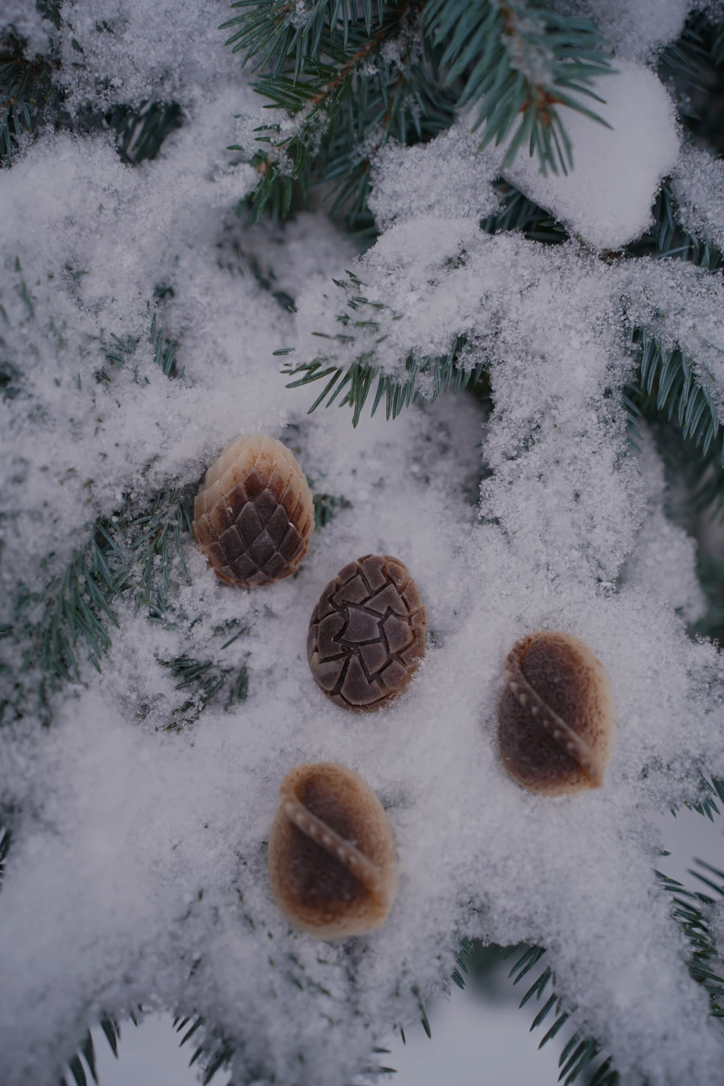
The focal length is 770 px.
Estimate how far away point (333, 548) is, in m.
0.244
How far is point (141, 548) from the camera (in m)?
0.211
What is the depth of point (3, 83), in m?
0.213
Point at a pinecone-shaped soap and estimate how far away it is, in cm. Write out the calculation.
Pixel: (331, 852)
Edge pixels: (318, 764), (344, 935)
Apparent span = √((344 - 318)² + (935 - 764)²) = 173 px
Real span ≈ 4.4 cm
Depth = focal length × real span / apparent span = 770 × 4.4 / 173 = 19.6 cm
